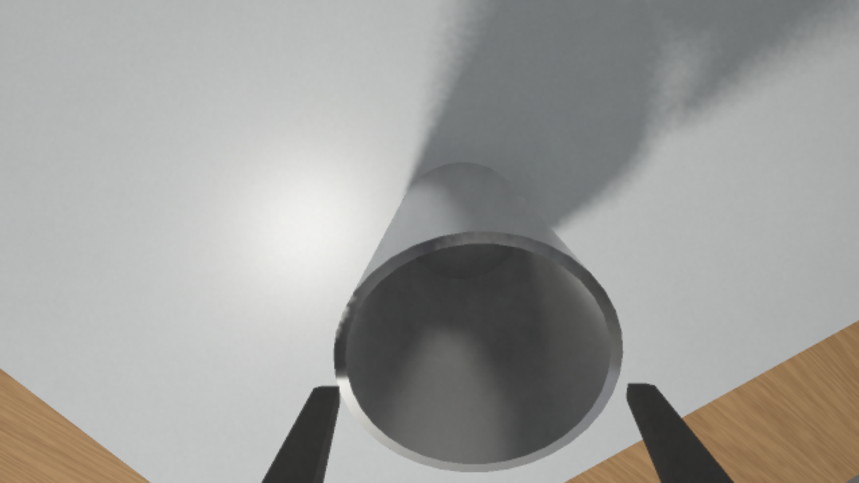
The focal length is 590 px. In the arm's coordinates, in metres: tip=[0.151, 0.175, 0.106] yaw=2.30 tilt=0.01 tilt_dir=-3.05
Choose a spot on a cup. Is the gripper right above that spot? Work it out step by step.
Cup: pixel (475, 330)
Where the gripper would land: (464, 238)
Error right in the picture ~ 0.003 m
Error up in the picture ~ -0.021 m
Picture right, in the arm's axes = (cos(yaw), sin(yaw)) = (cos(2.30), sin(2.30)) = (-0.666, 0.746)
Picture up, in the arm's axes = (-sin(yaw), cos(yaw)) = (-0.746, -0.666)
Move = error right * picture right + error up * picture up = 0.003 * (-0.666, 0.746) + (-0.021) * (-0.746, -0.666) = (0.014, 0.016) m
Goal = tip + move = (0.151, 0.175) + (0.014, 0.016) = (0.165, 0.191) m
Distance to move = sqrt(0.014**2 + 0.016**2) = 0.021 m
Lined up (within 0.02 m)? 0.021 >= 0.02, so no
